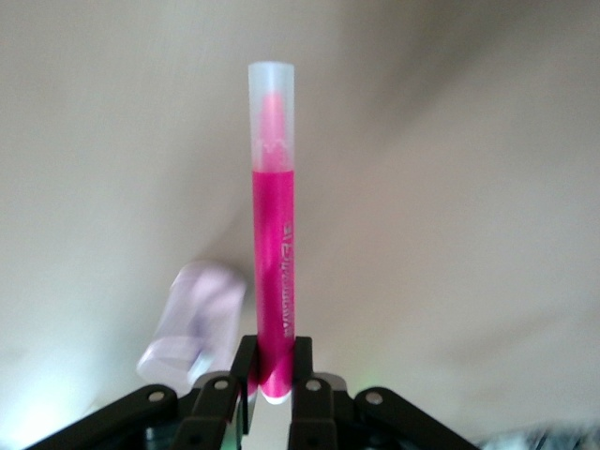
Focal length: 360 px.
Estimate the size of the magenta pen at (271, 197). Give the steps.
True size ≈ 12.9 cm
Edge pixels: (270, 62), (274, 403)
Size in the image = sqrt((274 - 270)^2 + (403 - 62)^2) = 341 px
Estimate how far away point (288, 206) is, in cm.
12.9
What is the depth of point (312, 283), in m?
0.424
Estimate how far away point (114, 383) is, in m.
0.667
